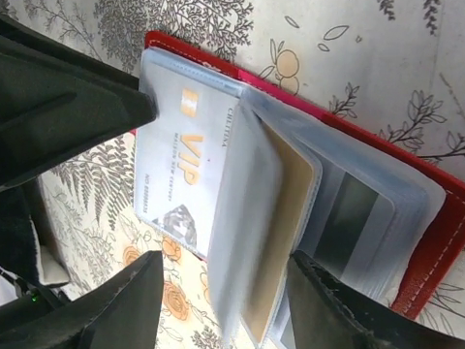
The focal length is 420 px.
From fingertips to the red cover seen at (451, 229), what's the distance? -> 2.9 in
